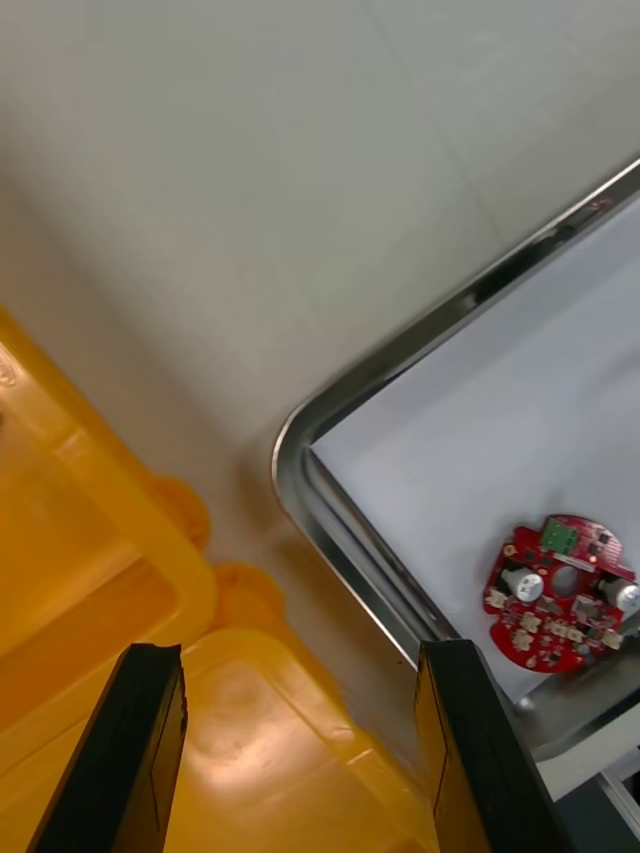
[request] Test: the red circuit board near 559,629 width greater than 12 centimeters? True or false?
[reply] False.
